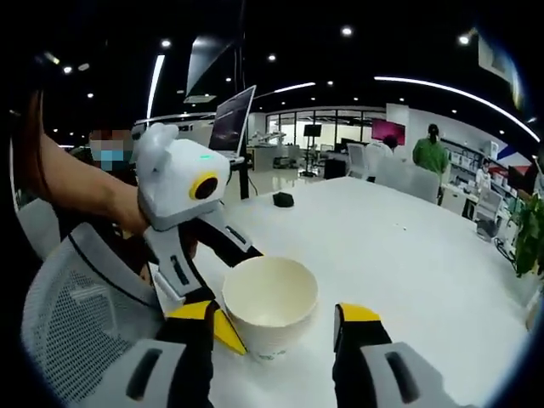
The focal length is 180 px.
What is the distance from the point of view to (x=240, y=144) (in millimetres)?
476

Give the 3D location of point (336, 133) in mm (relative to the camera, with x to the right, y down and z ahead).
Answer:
(1962, -2629, 4826)

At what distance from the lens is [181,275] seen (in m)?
0.13

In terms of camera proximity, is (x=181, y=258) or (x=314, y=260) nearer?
(x=181, y=258)

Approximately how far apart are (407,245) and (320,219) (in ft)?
0.85

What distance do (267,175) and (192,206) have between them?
14.990 feet

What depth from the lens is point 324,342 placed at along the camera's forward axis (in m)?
0.18

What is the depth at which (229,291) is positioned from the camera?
126 millimetres

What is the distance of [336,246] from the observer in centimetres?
37.1

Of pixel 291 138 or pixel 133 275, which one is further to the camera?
pixel 291 138

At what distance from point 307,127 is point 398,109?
2.68 meters

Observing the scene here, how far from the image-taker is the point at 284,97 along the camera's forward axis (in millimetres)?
4911

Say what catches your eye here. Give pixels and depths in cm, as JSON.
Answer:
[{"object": "table", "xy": [408, 246], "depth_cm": 35.7}]

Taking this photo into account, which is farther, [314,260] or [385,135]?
[385,135]

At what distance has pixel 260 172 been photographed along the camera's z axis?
16.083 feet

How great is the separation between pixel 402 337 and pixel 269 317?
208 mm

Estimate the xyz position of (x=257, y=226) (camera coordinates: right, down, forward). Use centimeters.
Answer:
(-3.7, 1.9, 45.6)

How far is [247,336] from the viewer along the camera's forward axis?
11.2 cm
